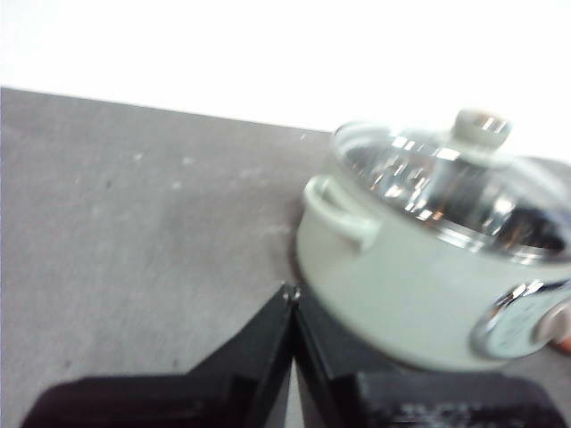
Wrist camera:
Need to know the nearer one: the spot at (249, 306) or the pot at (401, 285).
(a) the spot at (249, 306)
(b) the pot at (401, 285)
b
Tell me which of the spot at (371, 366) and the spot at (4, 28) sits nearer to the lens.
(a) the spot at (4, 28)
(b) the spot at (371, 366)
b
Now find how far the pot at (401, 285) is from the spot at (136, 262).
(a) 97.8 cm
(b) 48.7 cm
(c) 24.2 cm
c
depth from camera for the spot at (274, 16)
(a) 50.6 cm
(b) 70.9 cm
b
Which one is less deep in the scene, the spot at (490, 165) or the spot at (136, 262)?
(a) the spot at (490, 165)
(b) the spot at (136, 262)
a
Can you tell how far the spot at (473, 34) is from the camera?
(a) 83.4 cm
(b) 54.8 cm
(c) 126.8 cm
a
